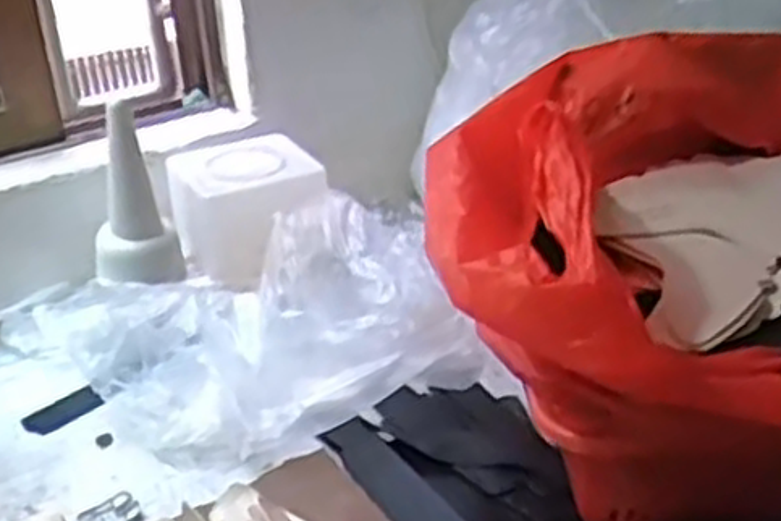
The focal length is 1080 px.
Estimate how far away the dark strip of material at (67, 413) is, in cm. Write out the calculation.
Edge pixels: (26, 431), (99, 394)
True size ≈ 6.2 cm
Size in the image = √((99 − 26)² + (431 − 394)²) = 82 px
Depth = focal length × true size / size in the image = 1080 × 6.2 / 82 = 81.7 cm
